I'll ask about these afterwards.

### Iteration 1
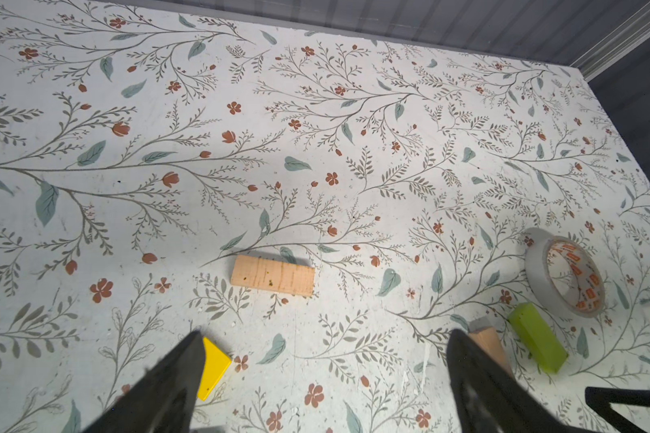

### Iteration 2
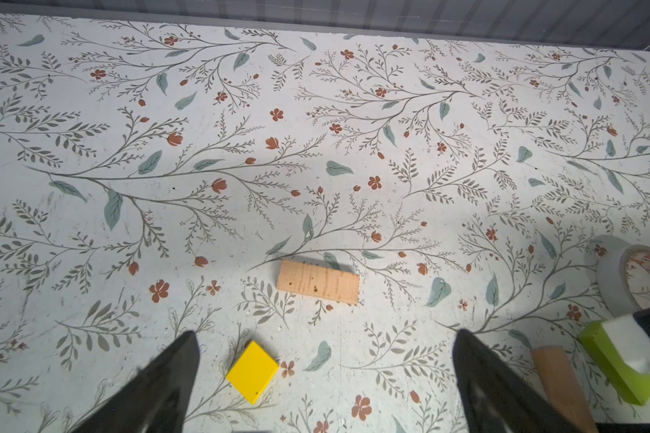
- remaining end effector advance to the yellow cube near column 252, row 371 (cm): 7
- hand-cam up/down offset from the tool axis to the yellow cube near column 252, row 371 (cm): 13 down
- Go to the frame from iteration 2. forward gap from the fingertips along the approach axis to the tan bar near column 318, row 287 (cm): 12
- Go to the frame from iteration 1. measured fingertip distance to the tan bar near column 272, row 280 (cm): 17
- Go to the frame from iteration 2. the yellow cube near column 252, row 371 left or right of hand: left
